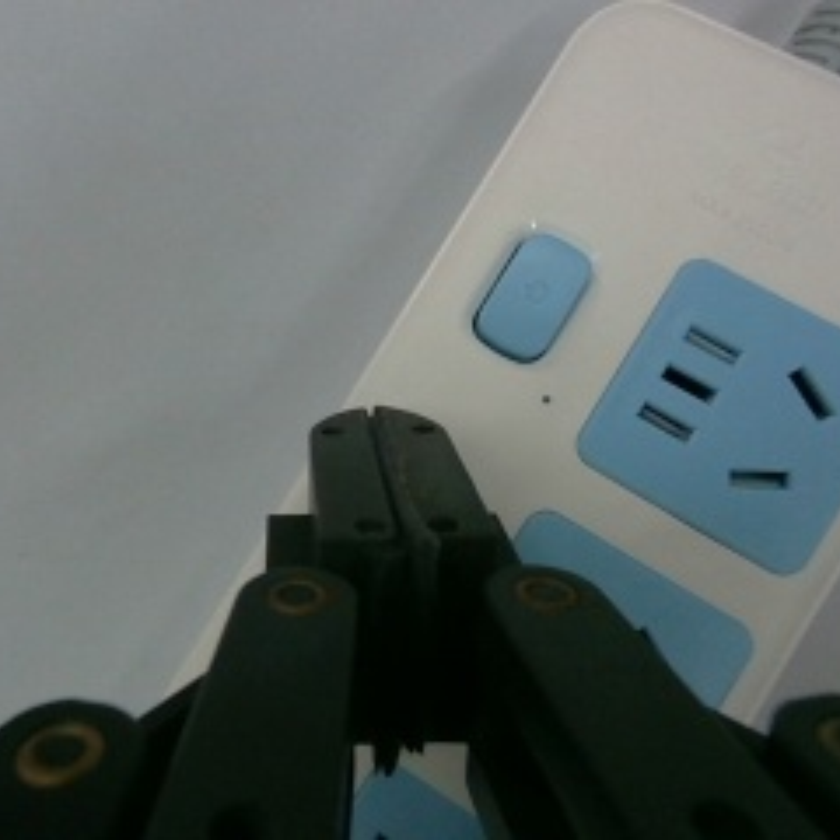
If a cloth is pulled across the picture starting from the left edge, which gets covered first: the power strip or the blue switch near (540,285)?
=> the blue switch
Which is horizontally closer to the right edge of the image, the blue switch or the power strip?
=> the power strip
